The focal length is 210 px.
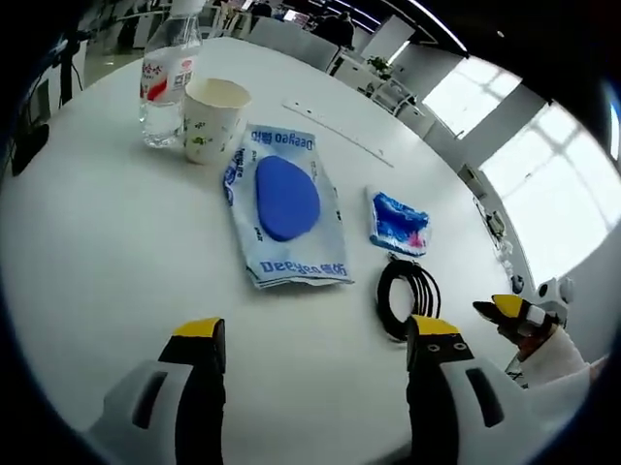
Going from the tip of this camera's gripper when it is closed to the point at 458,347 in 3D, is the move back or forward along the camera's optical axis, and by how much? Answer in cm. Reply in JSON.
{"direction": "back", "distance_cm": 6.5}

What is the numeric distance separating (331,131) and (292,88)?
0.602ft

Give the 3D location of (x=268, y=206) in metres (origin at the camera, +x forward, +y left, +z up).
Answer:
(0.198, 0.048, 0.023)

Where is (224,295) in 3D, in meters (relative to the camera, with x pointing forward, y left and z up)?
(0.146, 0.073, -0.052)

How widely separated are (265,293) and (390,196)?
0.295 meters

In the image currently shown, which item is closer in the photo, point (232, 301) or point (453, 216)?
point (232, 301)

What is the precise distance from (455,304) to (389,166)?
339 millimetres

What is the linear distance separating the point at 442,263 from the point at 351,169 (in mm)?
262

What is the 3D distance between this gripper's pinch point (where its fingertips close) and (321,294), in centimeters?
6.9

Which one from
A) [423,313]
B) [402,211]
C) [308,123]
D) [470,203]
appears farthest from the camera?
[470,203]

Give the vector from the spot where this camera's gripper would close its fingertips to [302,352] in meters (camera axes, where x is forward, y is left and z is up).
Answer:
(0.029, 0.010, -0.053)

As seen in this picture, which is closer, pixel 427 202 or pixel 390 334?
pixel 390 334

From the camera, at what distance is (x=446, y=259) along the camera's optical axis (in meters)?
0.377

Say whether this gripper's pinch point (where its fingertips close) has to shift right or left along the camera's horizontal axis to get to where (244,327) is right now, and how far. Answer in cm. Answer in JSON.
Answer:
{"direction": "left", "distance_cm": 5.4}

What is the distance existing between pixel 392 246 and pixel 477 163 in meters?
2.862

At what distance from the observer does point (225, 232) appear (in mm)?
174

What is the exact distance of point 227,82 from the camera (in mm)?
162

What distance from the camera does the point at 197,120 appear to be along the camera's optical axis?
0.142 meters

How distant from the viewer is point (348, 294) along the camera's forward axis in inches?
8.18

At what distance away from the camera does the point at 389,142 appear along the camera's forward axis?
1.789 feet

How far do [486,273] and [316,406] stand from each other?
2.405ft

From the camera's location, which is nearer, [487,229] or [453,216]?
[453,216]

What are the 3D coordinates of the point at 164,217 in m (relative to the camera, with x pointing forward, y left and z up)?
(0.147, 0.136, 0.012)

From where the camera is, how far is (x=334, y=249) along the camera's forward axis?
0.216 m

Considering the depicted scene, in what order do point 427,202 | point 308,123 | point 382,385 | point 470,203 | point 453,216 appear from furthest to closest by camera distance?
point 470,203, point 453,216, point 427,202, point 308,123, point 382,385

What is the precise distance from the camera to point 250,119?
0.906 feet

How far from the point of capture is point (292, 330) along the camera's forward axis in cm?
16.0
